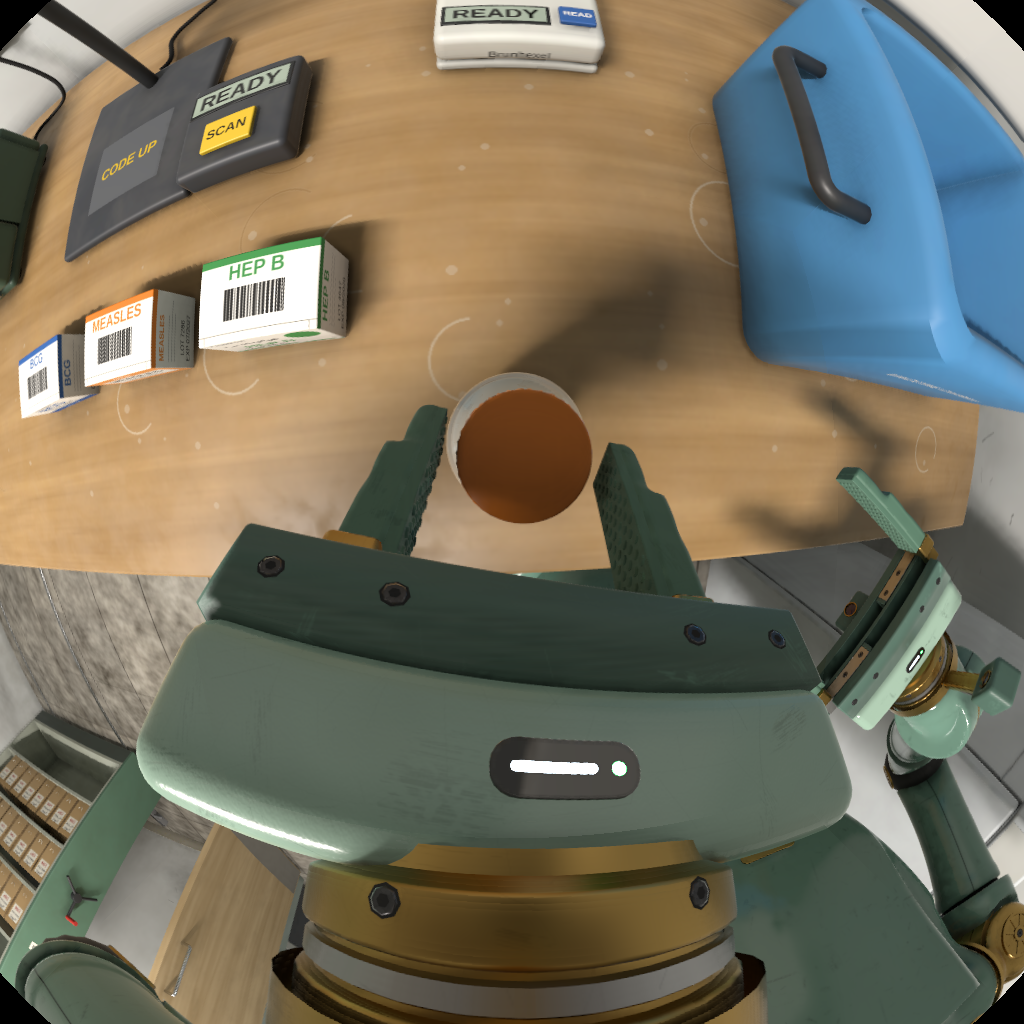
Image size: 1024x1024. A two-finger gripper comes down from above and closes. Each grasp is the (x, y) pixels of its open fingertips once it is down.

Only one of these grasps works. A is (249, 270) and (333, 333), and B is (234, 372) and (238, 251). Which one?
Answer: B

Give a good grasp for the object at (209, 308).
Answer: [[284, 362], [295, 239]]

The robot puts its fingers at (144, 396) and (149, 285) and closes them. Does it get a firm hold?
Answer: Yes

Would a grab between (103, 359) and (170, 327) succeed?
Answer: No

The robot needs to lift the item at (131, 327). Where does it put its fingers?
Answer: [[138, 289], [145, 395]]

